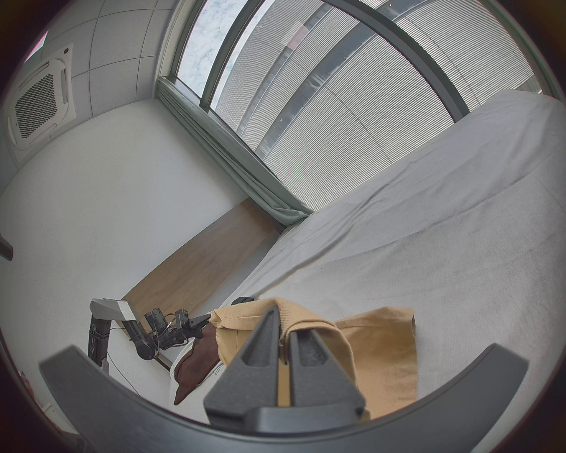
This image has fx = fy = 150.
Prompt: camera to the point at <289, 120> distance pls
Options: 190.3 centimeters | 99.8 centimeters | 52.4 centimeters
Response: 99.8 centimeters

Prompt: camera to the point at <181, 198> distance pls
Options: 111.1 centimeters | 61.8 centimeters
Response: 111.1 centimeters

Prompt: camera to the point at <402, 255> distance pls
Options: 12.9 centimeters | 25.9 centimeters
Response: 25.9 centimeters

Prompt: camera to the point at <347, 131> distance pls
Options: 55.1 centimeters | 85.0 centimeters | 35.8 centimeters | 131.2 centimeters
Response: 85.0 centimeters

